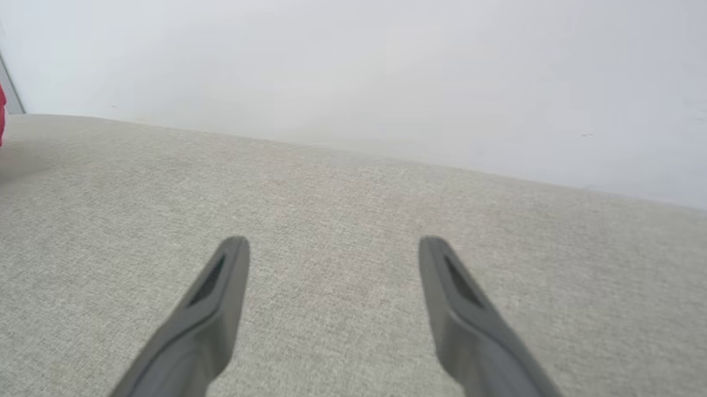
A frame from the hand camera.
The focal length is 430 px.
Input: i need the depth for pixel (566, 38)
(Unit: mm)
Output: 467
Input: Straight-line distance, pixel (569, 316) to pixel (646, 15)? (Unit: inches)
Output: 14.7
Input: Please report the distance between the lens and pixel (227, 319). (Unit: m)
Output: 0.086
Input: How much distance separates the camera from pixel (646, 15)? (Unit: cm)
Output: 43.6
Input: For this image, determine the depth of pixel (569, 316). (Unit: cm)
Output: 21.2
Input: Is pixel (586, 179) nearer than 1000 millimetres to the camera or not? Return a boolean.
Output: true
